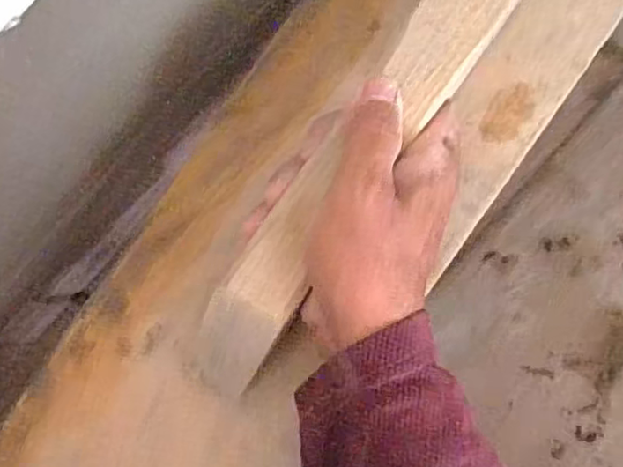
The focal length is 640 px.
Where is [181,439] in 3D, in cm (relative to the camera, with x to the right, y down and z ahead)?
(-6.8, 10.9, 33.4)

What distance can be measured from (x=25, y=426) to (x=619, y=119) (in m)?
0.410

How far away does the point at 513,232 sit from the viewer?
0.430 metres

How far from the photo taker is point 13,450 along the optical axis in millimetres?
343

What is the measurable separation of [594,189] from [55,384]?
35.4cm

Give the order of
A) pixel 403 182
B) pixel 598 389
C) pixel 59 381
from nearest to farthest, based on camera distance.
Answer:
pixel 403 182, pixel 59 381, pixel 598 389

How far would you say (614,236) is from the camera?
0.421 m

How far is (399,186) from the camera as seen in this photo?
0.886 feet

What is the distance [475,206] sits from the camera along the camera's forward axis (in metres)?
0.334

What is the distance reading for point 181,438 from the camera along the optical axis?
0.334 meters

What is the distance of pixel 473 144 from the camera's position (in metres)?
0.334

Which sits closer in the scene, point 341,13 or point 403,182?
point 403,182

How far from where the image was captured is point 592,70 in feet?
1.415

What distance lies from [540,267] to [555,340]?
0.159 ft

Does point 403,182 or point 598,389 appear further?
point 598,389

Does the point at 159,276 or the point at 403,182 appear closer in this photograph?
the point at 403,182

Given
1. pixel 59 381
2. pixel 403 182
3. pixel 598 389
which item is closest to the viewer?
pixel 403 182

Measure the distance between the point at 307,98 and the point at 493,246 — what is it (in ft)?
0.546

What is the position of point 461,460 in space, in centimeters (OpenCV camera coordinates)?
(6.1, 9.3, 26.0)

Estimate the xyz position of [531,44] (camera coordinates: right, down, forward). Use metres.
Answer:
(0.115, -0.098, 0.339)

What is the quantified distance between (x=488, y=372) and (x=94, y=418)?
0.247 meters

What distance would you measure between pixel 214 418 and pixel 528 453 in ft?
0.691

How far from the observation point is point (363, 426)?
0.902 ft
